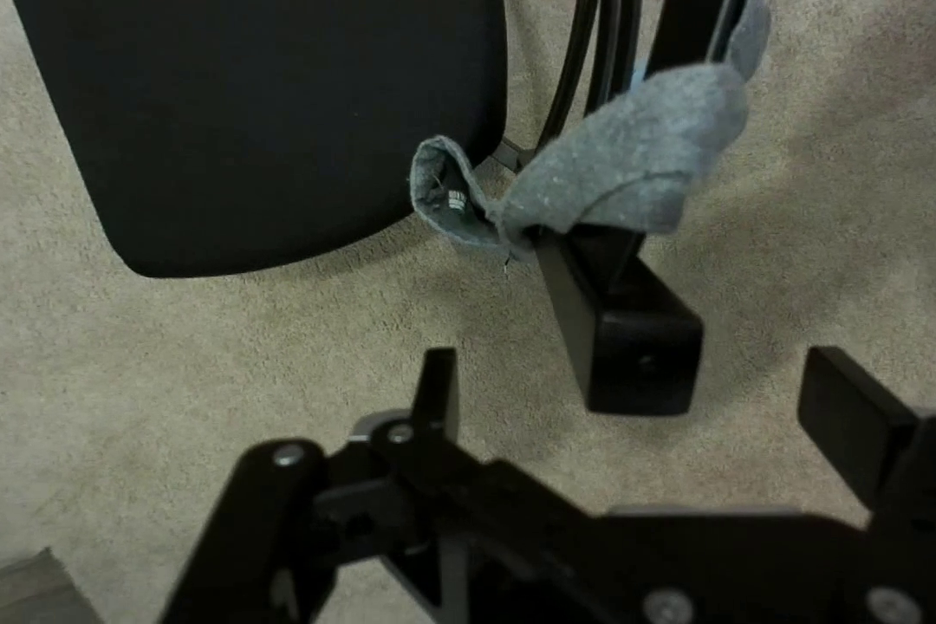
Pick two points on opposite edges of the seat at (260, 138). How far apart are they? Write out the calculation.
Real size: about 40.2 cm
Edge pixels: (68, 138), (500, 138)
Apparent size = 500 - 68 = 432 px
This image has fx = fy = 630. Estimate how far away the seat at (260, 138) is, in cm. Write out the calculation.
Distance from the camera = focal length * real size / apparent size = 630 * 40.2 / 432 = 58.6 cm
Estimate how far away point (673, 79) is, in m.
0.139
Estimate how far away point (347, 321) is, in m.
1.156
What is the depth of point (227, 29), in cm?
54.2
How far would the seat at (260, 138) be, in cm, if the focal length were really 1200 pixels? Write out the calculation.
Distance from the camera = focal length * real size / apparent size = 1200 * 40.2 / 432 = 111.7 cm
